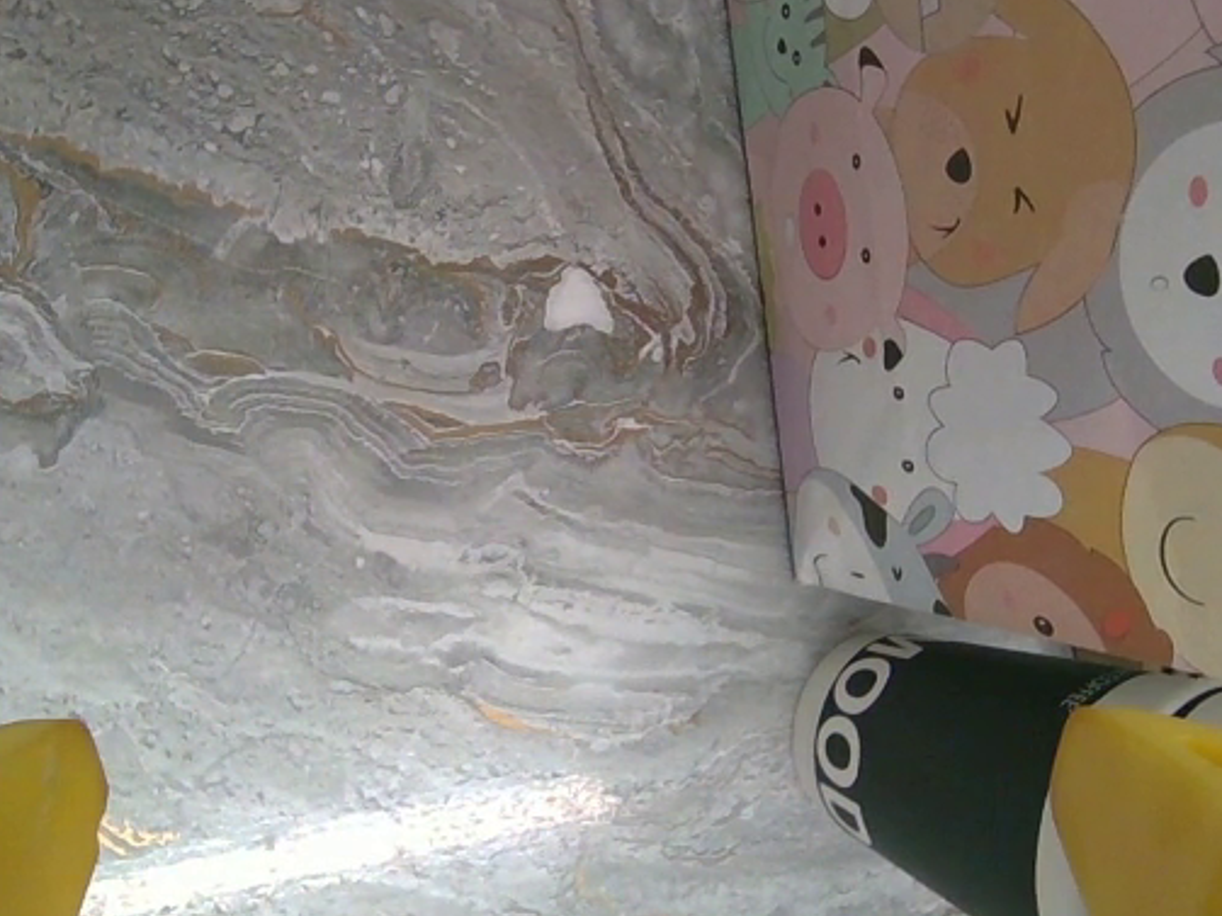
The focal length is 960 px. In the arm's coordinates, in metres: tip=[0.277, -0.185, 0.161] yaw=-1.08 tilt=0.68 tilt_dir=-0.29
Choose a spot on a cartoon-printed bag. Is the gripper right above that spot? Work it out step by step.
Cartoon-printed bag: at (1033, 263)
Going straight down, the gripper lands at: (261, 571)
Offset right in the picture ≈ 0.134 m
Offset up in the picture ≈ 0.067 m
Picture right, in the arm's axes = (cos(yaw), sin(yaw)) = (cos(-1.08), sin(-1.08)) = (0.471, -0.882)
Picture up, in the arm's axes = (-sin(yaw), cos(yaw)) = (0.882, 0.471)
Move = offset right * picture right + offset up * picture up = 0.134 * (0.471, -0.882) + 0.067 * (0.882, 0.471) = (0.122, -0.087) m
Goal = tip + move = (0.277, -0.185) + (0.122, -0.087) = (0.399, -0.272) m
Distance to move = sqrt(0.122^2 + (-0.087)^2) = 0.150 m
Lined up (within 0.02 m)? 0.150 >= 0.02, so no
